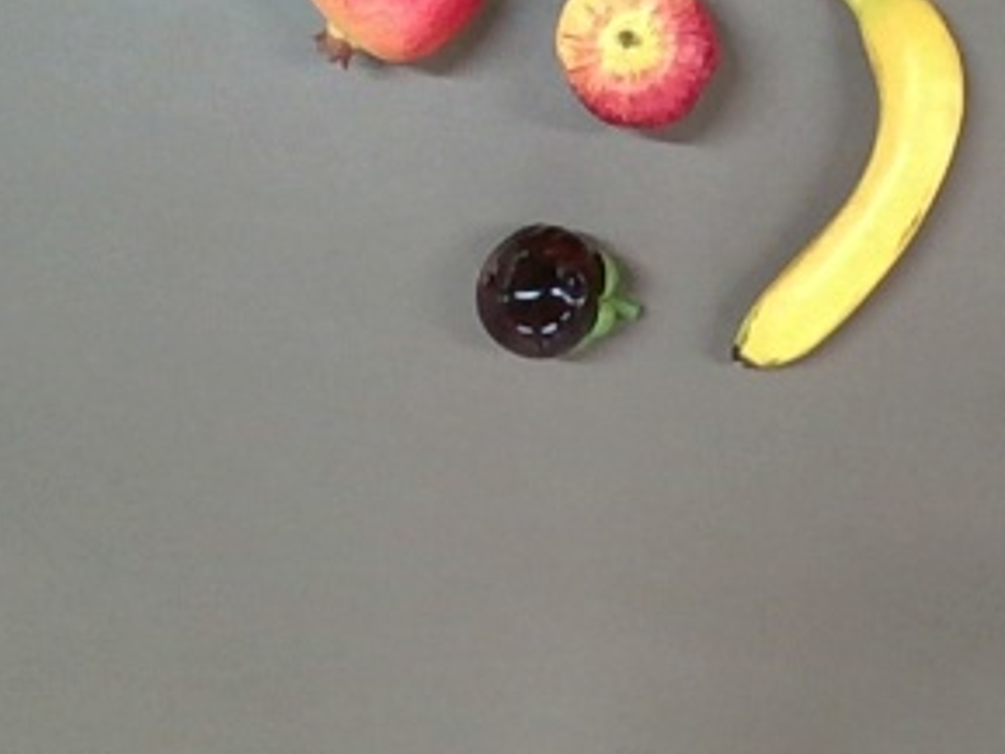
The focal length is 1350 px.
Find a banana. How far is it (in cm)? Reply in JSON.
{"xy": [815, 293], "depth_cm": 60.8}
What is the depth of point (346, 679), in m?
0.70
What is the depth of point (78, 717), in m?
0.72
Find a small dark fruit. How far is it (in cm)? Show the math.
Pixel: (551, 300)
Endpoints: (483, 325), (609, 258)
Apparent span = √((609 - 483)² + (325 - 258)²) = 143 px
Actual span ≈ 6.5 cm
Depth = focal length × actual span / apparent span = 1350 × 6.5 / 143 = 61.4 cm
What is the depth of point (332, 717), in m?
0.71
